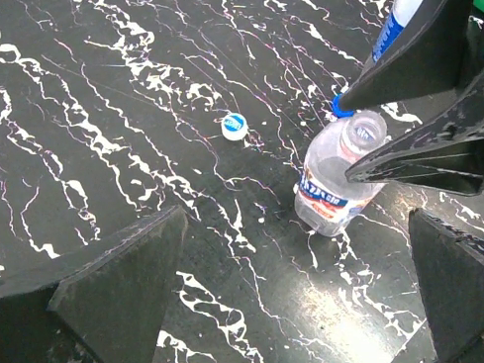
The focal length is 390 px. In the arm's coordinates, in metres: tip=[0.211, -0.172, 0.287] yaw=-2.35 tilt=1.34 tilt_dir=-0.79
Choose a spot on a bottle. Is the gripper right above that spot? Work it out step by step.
Bottle: pixel (330, 201)
Going straight down, the gripper lands at: (275, 306)
Offset right in the picture ~ 0.041 m
Offset up in the picture ~ 0.071 m
Picture right, in the arm's axes = (cos(yaw), sin(yaw)) = (cos(-2.35), sin(-2.35)) = (-0.703, -0.711)
Picture up, in the arm's axes = (-sin(yaw), cos(yaw)) = (0.711, -0.703)
Move = offset right * picture right + offset up * picture up = 0.041 * (-0.703, -0.711) + 0.071 * (0.711, -0.703) = (0.022, -0.079) m
New position = tip + move = (0.211, -0.172) + (0.022, -0.079) = (0.233, -0.251) m
Length of the move = sqrt(0.022**2 + (-0.079)**2) = 0.082 m
Lined up (within 0.02 m)? 0.082 >= 0.02, so no
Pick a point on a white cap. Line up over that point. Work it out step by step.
White cap: pixel (233, 125)
Going straight down, the gripper lands at: (275, 306)
Offset right in the picture ~ -0.059 m
Offset up in the picture ~ 0.202 m
Picture right, in the arm's axes = (cos(yaw), sin(yaw)) = (cos(-2.35), sin(-2.35)) = (-0.703, -0.711)
Picture up, in the arm's axes = (-sin(yaw), cos(yaw)) = (0.711, -0.703)
Move = offset right * picture right + offset up * picture up = -0.059 * (-0.703, -0.711) + 0.202 * (0.711, -0.703) = (0.185, -0.100) m
New position = tip + move = (0.211, -0.172) + (0.185, -0.100) = (0.396, -0.272) m
Length of the move = sqrt(0.185**2 + (-0.100)**2) = 0.210 m
Lined up to begin with (within 0.02 m)? 0.210 >= 0.02, so no
